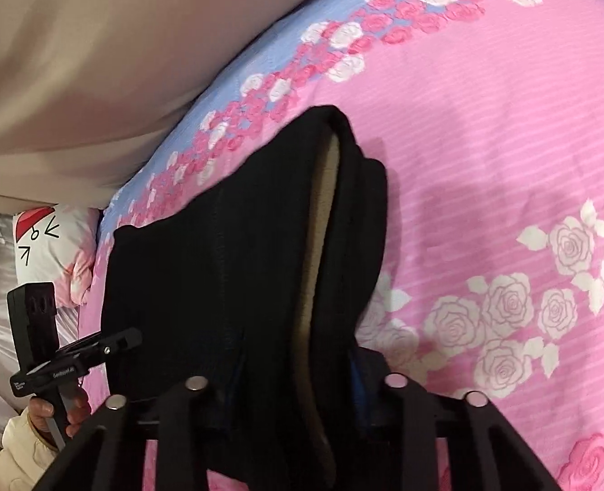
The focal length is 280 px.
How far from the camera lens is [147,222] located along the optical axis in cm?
40.4

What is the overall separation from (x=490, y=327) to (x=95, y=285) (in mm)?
802

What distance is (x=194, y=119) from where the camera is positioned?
15.81 inches

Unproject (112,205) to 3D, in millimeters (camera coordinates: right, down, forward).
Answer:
(-545, -122, 665)

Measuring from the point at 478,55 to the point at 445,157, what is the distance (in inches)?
3.81

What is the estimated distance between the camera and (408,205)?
0.457ft

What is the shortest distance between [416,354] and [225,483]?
0.556ft

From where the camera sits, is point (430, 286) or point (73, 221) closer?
point (430, 286)

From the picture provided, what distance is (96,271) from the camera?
619 millimetres

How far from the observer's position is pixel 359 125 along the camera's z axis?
0.587ft

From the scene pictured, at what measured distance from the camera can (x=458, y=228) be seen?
0.118 m

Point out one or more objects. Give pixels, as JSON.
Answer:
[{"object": "pants", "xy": [216, 280]}, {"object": "white cartoon-print pillow", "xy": [53, 244]}]

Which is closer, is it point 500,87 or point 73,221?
point 500,87

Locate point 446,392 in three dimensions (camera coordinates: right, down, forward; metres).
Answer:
(0.062, 0.062, 0.095)

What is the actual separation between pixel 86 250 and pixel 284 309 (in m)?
0.833

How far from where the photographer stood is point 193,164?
0.343 meters

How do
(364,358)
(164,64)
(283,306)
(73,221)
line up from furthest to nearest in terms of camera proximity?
1. (73,221)
2. (164,64)
3. (283,306)
4. (364,358)

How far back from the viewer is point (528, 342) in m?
0.081
